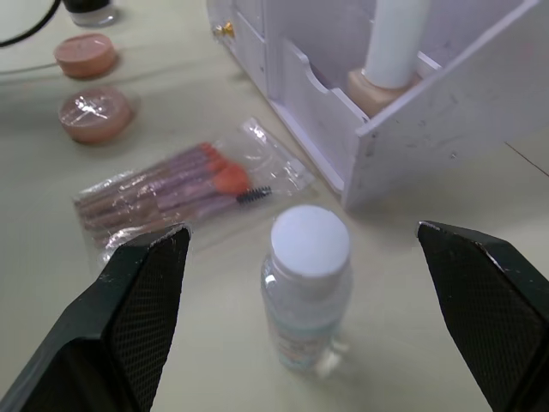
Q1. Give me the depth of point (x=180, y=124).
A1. about 27.7 cm

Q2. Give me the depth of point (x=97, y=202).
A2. about 23.1 cm

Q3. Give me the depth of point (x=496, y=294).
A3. about 6.7 cm

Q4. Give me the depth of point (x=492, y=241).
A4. about 7.4 cm

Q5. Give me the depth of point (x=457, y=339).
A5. about 8.1 cm

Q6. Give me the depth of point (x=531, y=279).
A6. about 6.4 cm

